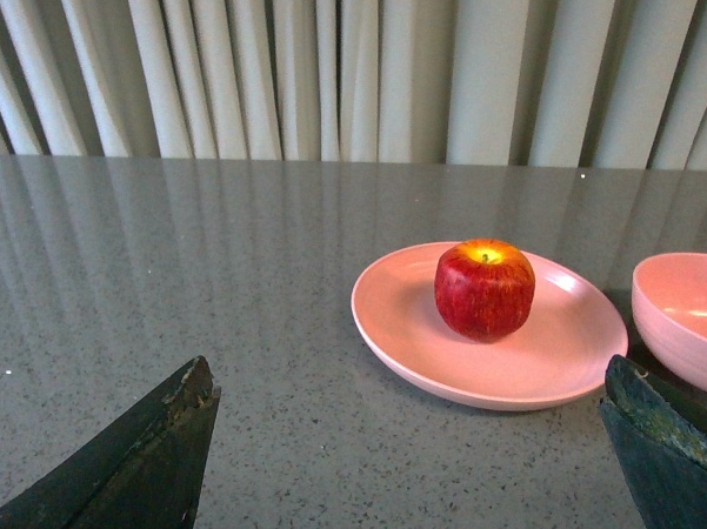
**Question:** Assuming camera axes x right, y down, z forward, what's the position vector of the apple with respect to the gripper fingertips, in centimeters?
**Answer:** (7.5, -1.0, 20.9)

